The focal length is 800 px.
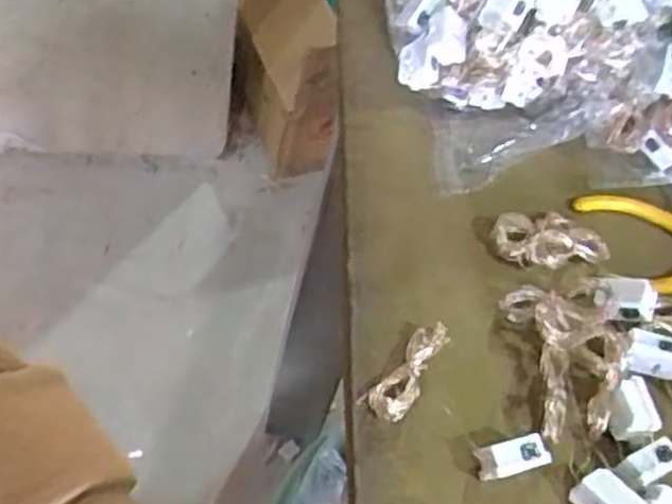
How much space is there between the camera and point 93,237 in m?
1.205

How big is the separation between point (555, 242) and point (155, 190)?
0.929 m

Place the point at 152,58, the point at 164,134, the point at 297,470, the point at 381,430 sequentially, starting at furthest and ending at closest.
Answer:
the point at 164,134
the point at 152,58
the point at 297,470
the point at 381,430

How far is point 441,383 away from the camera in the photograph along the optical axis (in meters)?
0.373

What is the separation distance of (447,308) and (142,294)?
0.865m

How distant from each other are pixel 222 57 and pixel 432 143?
2.475 feet

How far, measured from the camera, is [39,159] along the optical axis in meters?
1.264

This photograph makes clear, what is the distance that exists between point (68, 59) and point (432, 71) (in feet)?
2.744

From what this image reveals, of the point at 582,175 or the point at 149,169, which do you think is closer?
the point at 582,175

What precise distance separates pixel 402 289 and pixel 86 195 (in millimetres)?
942

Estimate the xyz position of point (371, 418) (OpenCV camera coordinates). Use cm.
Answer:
(1.5, 7.5, 36.1)

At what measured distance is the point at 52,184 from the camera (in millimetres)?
1243

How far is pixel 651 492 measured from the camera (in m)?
0.343

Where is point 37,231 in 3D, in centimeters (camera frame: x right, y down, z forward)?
(-45.7, -3.1, 120.2)

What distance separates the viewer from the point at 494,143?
0.460 m

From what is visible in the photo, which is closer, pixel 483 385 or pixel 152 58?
pixel 483 385

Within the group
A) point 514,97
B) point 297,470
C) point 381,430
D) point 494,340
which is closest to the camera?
point 381,430

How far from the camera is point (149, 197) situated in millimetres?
1242

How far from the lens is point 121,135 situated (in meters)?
1.247

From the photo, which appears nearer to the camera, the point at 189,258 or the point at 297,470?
the point at 297,470

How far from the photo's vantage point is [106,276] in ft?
3.926

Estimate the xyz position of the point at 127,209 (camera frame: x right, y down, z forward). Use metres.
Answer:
(-0.323, -0.066, 1.227)

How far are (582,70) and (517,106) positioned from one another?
38mm
